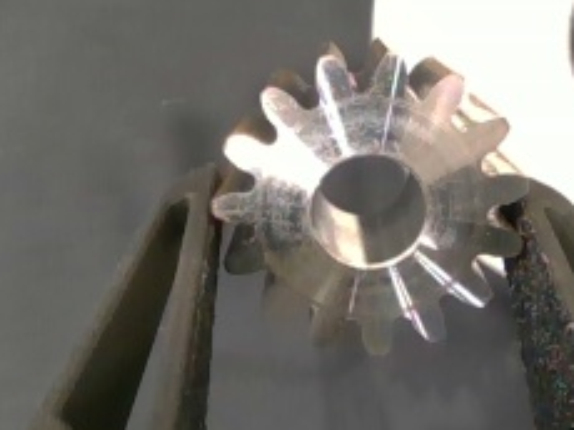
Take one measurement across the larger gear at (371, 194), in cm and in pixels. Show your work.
Actual span ≈ 4.0 cm
Edge pixels: (265, 111), (487, 285)
Apparent span = √((487 - 265)² + (285 - 111)²) = 282 px
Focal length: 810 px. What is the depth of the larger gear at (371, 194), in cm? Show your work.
Distance = focal length × actual span / apparent span = 810 × 4.0 / 282 = 11.5 cm
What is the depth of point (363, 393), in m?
0.22
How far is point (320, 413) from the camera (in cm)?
21.6
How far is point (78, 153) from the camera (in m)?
0.20
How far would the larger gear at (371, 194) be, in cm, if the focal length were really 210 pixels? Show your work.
Distance = focal length × actual span / apparent span = 210 × 4.0 / 282 = 3.0 cm
